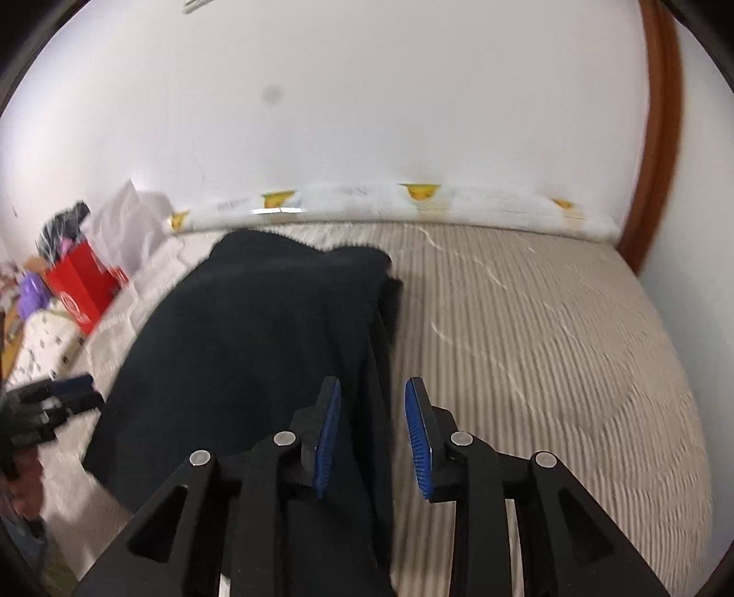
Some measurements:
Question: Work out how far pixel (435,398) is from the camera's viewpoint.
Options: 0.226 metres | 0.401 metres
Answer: 0.226 metres

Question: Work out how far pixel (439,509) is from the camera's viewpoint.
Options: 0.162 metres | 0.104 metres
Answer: 0.162 metres

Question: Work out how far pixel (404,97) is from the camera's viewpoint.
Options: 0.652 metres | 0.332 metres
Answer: 0.332 metres

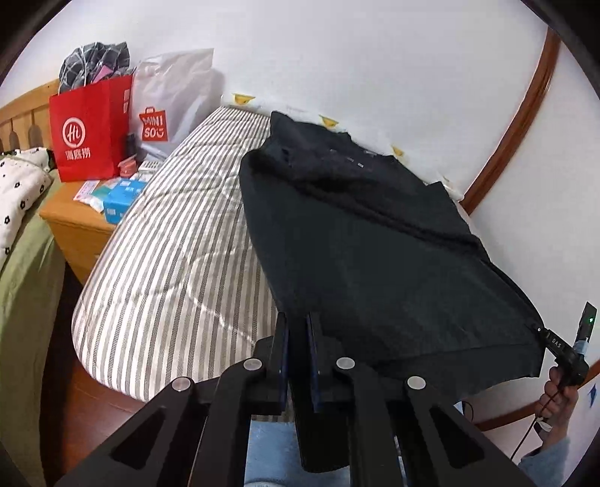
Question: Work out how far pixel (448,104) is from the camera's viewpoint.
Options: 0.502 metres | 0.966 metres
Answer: 0.502 metres

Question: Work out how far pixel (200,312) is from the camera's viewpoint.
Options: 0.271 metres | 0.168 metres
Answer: 0.168 metres

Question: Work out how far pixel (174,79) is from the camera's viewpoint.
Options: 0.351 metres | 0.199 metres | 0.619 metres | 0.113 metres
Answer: 0.351 metres

